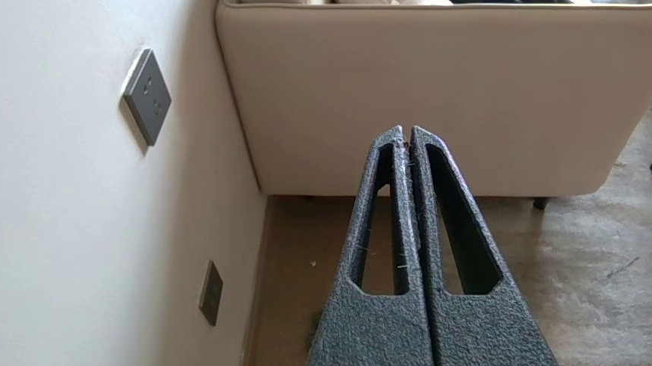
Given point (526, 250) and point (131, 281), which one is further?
point (526, 250)

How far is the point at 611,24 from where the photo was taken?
801 mm

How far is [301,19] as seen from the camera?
32.85 inches

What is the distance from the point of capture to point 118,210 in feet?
1.747

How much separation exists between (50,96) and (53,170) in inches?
2.38

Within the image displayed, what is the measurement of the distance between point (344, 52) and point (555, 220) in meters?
0.809

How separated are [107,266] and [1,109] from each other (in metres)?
0.203

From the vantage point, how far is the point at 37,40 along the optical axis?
39.8 cm

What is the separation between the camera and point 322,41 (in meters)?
0.863

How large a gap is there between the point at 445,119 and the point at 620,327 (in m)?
0.666

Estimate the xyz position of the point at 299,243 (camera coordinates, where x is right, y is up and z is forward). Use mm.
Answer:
(-70, -161, 1324)

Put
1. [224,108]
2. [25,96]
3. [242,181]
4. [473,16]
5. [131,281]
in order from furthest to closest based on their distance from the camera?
1. [242,181]
2. [224,108]
3. [473,16]
4. [131,281]
5. [25,96]

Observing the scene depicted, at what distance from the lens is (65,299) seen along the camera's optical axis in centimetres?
44.4

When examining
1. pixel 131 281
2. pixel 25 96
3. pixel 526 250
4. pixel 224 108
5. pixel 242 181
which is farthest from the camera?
pixel 526 250

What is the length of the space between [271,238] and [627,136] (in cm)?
88.5

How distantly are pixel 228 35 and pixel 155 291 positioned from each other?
0.453 m

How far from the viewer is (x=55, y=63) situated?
0.423m

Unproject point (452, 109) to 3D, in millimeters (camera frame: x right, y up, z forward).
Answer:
(251, 147, 971)

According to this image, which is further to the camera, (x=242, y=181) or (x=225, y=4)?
(x=242, y=181)

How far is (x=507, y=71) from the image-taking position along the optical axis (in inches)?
34.97

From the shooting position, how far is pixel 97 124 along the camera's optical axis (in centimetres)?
48.9

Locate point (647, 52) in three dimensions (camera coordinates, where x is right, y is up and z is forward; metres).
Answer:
(0.578, 0.235, 0.839)
